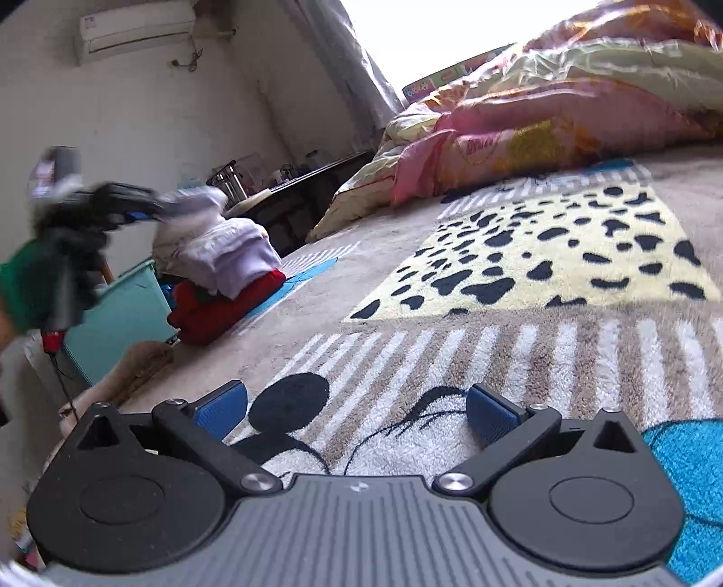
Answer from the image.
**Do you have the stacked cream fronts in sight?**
Nope.

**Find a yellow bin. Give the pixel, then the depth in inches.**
I can't see the yellow bin here.

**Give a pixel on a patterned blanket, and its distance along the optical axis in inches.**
520,253, 10.2 in

